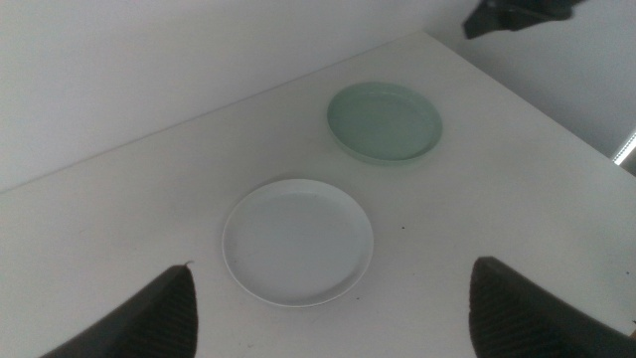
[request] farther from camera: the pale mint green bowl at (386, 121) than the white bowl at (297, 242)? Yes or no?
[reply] Yes
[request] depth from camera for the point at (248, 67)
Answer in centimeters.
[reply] The depth is 70.8 centimeters.
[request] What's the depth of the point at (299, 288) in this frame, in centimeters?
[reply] Maybe 53.4 centimeters.
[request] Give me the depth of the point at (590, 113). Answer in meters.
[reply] 0.819 meters.
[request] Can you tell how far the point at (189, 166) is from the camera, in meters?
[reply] Roughly 0.645 meters from the viewpoint.
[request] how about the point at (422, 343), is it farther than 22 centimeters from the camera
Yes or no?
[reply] Yes
